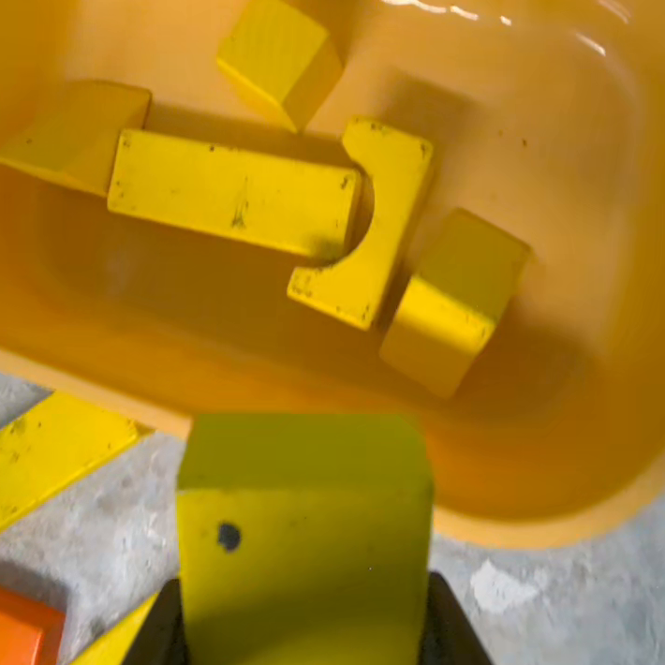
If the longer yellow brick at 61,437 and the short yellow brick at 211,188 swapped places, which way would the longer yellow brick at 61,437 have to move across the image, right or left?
right
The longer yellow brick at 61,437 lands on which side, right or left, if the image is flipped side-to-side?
right
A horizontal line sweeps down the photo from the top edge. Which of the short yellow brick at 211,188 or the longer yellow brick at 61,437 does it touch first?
the short yellow brick
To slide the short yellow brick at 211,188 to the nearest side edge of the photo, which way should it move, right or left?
left
